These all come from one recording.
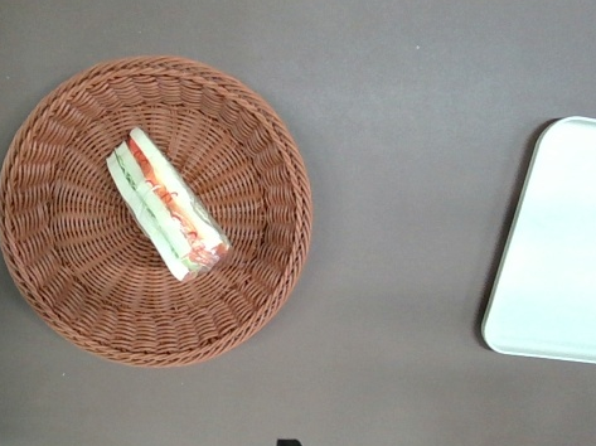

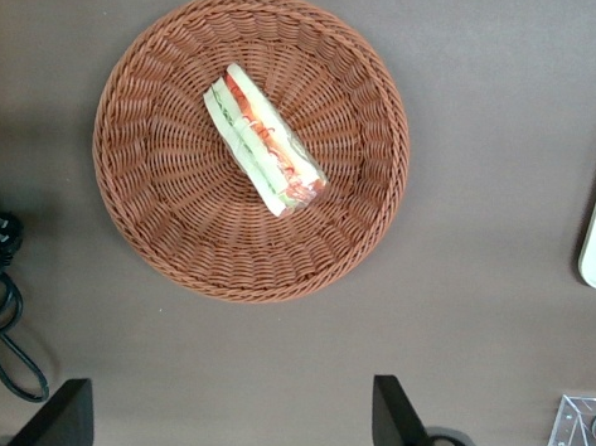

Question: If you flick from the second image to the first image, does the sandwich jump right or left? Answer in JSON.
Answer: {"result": "left"}

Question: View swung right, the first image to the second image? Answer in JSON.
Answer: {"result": "no"}

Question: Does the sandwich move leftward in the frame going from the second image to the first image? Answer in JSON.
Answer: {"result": "yes"}

